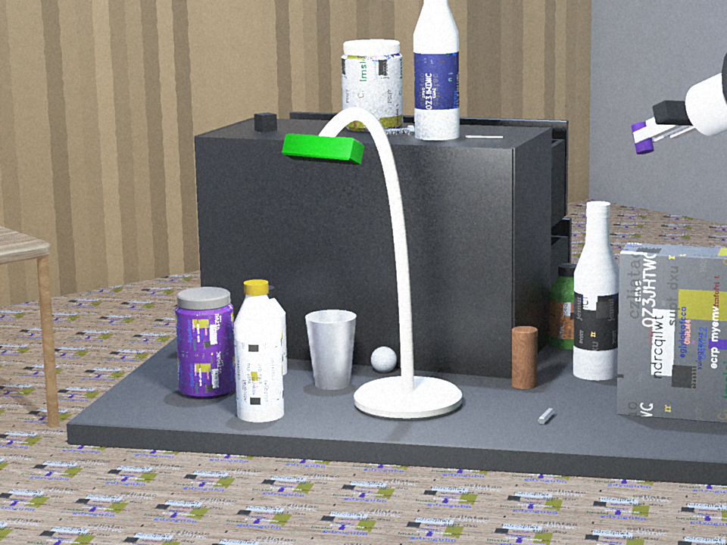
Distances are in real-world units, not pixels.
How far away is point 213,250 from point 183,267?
3293mm

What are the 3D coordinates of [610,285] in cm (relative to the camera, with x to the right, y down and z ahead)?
(32.2, 1.7, 205.6)

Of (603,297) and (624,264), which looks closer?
(624,264)

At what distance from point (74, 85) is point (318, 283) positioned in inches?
123.03

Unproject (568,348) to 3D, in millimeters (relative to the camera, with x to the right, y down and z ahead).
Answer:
(288, 107, 2225)

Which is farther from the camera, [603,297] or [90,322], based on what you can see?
[90,322]

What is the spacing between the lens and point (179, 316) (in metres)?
2.018

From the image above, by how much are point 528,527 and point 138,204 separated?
97.95 inches

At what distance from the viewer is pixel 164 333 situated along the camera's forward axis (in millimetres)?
4724

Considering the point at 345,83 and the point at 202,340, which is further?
the point at 345,83

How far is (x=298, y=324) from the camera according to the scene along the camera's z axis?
2190mm

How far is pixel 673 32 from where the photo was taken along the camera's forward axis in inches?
242.78

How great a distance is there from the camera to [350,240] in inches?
84.00

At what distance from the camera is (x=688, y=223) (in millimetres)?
6132

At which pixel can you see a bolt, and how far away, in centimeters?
(400, 131), 215.0 centimeters

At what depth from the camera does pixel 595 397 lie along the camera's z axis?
2013 mm

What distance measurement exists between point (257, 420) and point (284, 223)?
33.3 centimetres

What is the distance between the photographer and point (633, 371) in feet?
6.316
